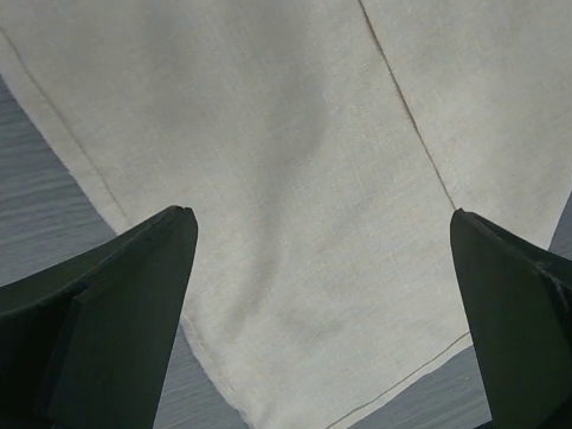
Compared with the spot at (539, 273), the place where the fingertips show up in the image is higher.
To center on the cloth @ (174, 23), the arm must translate left.
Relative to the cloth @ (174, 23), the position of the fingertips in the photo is lower.
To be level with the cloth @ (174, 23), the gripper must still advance 0.10 metres.
